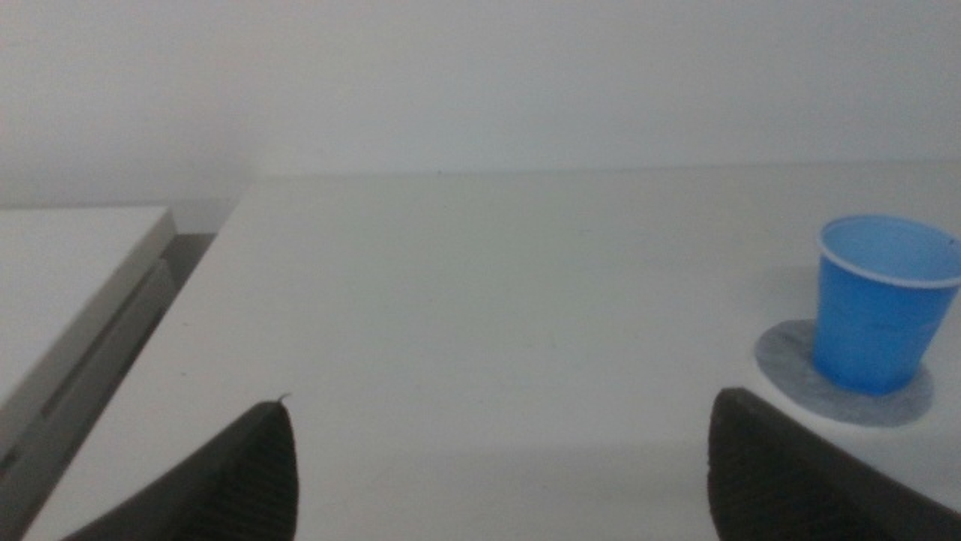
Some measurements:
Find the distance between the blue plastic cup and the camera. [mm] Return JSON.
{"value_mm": 309}
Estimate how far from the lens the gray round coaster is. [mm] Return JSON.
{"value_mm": 379}
